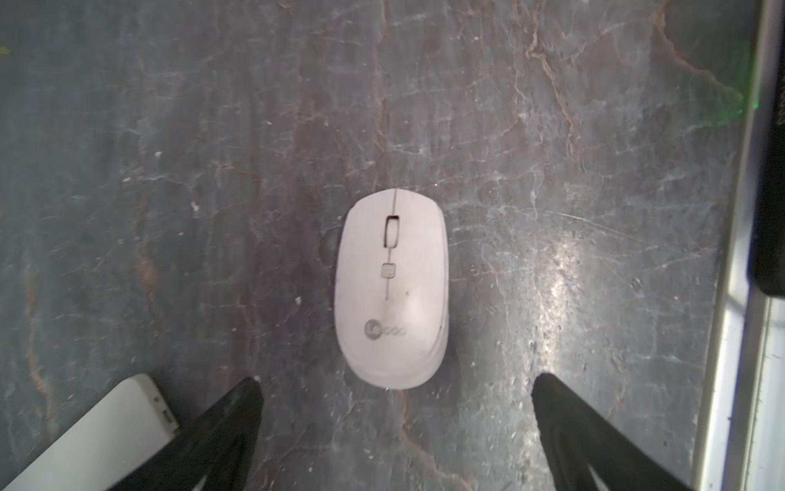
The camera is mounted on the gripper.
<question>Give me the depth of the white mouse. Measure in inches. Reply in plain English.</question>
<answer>I'd say 5.3 inches.</answer>
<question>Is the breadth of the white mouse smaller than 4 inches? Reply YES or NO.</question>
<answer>YES</answer>
